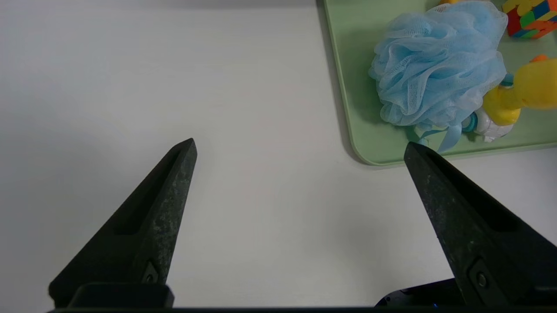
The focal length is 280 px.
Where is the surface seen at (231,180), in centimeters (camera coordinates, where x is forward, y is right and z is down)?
(30.9, -5.1, 2.5)

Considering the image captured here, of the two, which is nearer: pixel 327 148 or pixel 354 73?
pixel 327 148

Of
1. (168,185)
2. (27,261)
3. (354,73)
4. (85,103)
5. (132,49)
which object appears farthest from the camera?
(354,73)

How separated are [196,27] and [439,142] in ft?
1.057

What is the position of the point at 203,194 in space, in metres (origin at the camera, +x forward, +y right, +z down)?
(0.301, -0.080, 0.039)

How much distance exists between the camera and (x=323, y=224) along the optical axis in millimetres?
317

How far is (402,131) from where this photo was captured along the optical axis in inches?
14.00

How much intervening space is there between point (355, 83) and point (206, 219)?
0.245m

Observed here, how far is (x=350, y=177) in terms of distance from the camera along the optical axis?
333mm

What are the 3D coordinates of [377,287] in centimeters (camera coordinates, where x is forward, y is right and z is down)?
(31.3, 11.2, 14.5)

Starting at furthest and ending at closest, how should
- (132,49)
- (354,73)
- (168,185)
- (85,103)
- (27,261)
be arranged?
(354,73) > (132,49) > (85,103) > (27,261) > (168,185)

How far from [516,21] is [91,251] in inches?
22.18

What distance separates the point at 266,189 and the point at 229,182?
4.1cm

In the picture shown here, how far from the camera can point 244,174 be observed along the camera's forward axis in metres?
0.313

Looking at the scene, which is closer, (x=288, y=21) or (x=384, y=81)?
(x=384, y=81)

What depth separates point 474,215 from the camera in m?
0.082

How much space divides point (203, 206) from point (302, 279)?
0.435 ft

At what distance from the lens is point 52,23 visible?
0.310 m

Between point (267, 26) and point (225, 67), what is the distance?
80 mm

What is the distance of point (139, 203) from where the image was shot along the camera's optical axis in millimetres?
85

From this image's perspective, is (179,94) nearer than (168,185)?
No

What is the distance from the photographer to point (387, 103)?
328 millimetres

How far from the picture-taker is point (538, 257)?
6.8 centimetres
